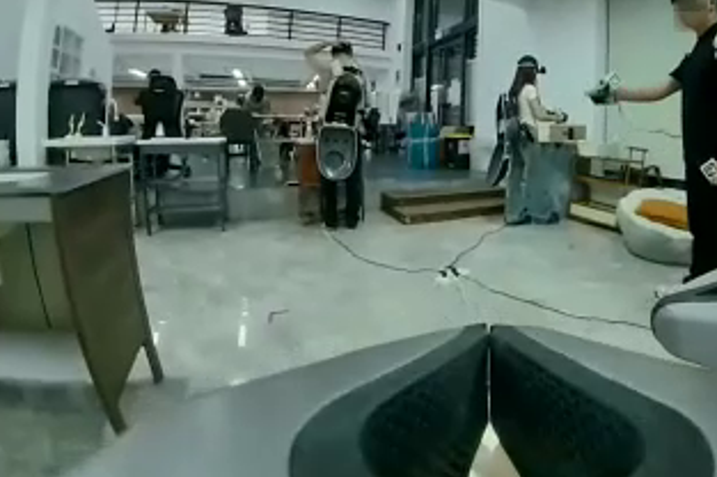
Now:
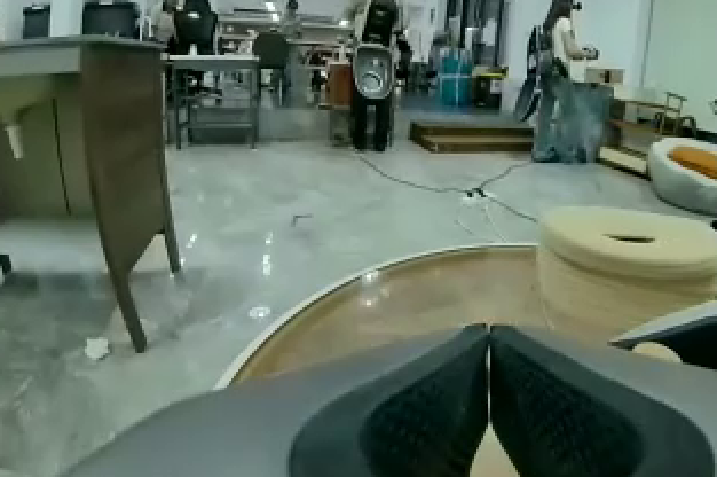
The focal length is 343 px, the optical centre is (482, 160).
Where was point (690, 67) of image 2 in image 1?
[649, 114]
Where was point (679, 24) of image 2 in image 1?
[634, 76]
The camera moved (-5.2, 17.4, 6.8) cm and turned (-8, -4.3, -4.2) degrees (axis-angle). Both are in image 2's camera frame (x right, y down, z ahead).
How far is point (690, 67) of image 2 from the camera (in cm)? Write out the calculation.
Match in image 1: (649, 114)
Lens distortion: too large to triangulate
Depth ≈ 321.3 cm
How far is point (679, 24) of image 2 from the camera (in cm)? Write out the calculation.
Match in image 1: (634, 76)
Lens distortion: too large to triangulate
Depth ≈ 324.6 cm
